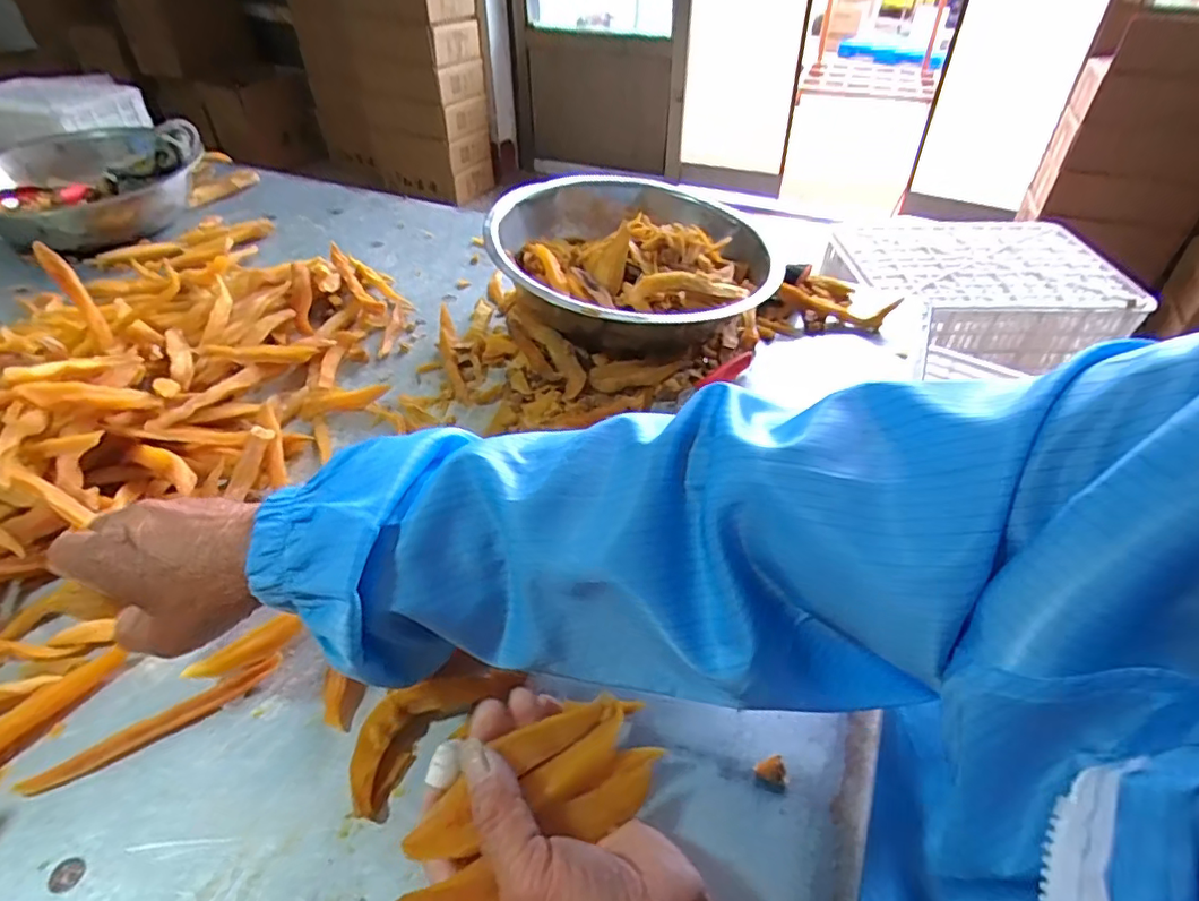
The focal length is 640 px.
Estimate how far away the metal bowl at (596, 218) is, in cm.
68.7
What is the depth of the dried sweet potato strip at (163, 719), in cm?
37.1
